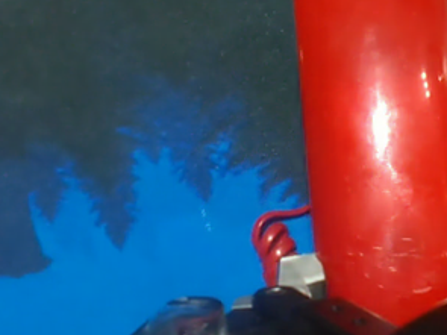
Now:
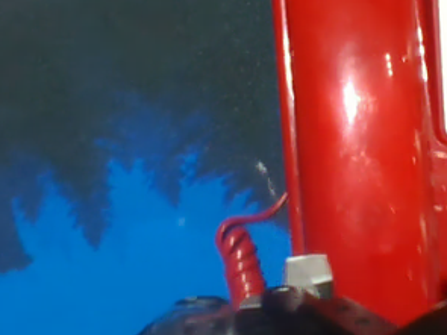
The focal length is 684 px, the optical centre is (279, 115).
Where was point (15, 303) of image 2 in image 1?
[33, 309]
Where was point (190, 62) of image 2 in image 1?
[218, 45]
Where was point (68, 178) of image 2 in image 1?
[89, 170]
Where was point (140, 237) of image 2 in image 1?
[168, 233]
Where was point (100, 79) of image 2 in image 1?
[122, 64]
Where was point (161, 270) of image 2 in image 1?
[192, 270]
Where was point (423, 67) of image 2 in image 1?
out of view
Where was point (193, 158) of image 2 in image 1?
[224, 147]
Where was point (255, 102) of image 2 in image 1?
[290, 86]
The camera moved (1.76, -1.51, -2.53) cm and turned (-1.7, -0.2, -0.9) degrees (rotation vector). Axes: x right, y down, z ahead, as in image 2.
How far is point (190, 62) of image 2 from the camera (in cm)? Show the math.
Same point in image 1: (218, 45)
Lens distortion: small
Without the rotation = (218, 45) rotated by (1.7, 0.2, 0.9) degrees = (221, 24)
Shift in y = 24 - 62 = -38 px
Pixels from centre = 24 - 115 = -91 px
Depth = (focal length · move down - pixels from centre · move ahead) / shift = (684 · (-1.51) - (-91) · (-2.53)) / (-38) = (-1032.84 - 230.23) / (-38) = -1263.07 / (-38) = 33.2 cm
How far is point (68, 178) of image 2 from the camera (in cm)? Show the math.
Same point in image 1: (89, 170)
Lens distortion: small
Without the rotation = (89, 170) rotated by (1.7, 0.2, 0.9) degrees = (91, 147)
Shift in y = 147 - 178 = -31 px
Pixels from centre = 147 - 115 = 32 px
Depth = (focal length · move down - pixels from centre · move ahead) / shift = (684 · (-1.51) - 32 · (-2.53)) / (-31) = (-1032.84 - (-80.96)) / (-31) = -951.88 / (-31) = 30.7 cm
